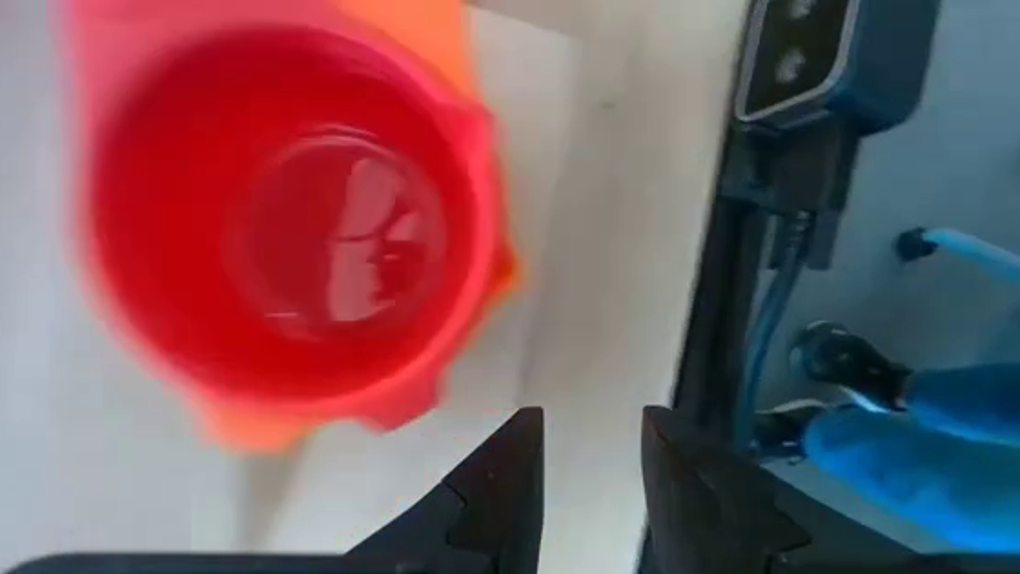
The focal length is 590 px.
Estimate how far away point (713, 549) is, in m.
0.073
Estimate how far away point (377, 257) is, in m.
0.158
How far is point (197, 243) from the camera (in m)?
0.137
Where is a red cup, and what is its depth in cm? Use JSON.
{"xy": [295, 246], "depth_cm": 15.3}
